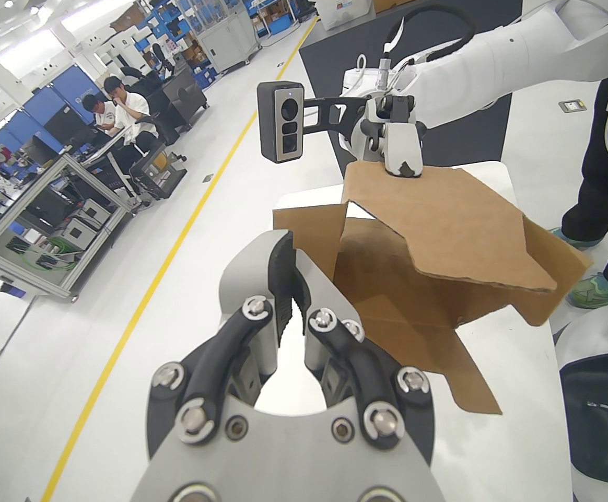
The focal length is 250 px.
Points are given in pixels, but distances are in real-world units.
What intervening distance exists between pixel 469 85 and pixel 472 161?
1.150m

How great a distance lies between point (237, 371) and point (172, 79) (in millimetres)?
4958

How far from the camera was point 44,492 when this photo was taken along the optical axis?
4.027ft

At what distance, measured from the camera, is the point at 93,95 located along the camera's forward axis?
3.132 metres

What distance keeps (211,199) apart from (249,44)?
470.8 cm

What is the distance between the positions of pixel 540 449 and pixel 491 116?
120.2 centimetres

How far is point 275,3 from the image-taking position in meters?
5.153

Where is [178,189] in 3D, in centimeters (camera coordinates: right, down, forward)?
(-142.8, -70.7, 276.4)

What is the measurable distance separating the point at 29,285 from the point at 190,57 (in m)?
5.789

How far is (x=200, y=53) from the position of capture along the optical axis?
17.617 ft

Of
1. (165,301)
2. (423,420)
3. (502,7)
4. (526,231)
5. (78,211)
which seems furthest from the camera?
(78,211)

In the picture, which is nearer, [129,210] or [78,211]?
[78,211]

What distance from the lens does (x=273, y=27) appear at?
17.796 ft

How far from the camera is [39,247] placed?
212.3 cm

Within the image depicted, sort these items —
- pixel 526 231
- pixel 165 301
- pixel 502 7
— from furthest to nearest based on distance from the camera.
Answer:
pixel 165 301
pixel 502 7
pixel 526 231

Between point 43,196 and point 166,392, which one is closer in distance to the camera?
point 166,392

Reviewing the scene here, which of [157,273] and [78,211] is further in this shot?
[78,211]

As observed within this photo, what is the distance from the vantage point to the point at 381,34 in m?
0.864

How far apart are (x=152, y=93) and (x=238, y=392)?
4671mm

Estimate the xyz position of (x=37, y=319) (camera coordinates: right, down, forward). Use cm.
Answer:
(-291.9, 74.9, 240.1)

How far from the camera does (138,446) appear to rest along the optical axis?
3.988 feet

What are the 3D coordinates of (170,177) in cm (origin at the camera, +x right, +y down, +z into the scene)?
(-155.8, -86.0, 280.2)

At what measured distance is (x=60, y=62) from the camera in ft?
15.397
